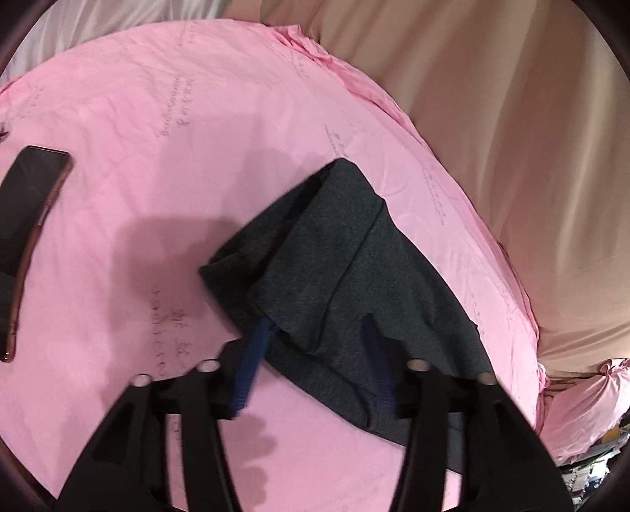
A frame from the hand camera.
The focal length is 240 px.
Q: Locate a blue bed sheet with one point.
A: I can't see the blue bed sheet here.
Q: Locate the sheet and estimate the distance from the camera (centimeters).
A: (157, 157), 15.3 centimeters
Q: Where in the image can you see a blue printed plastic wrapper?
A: The camera can't see the blue printed plastic wrapper from here.
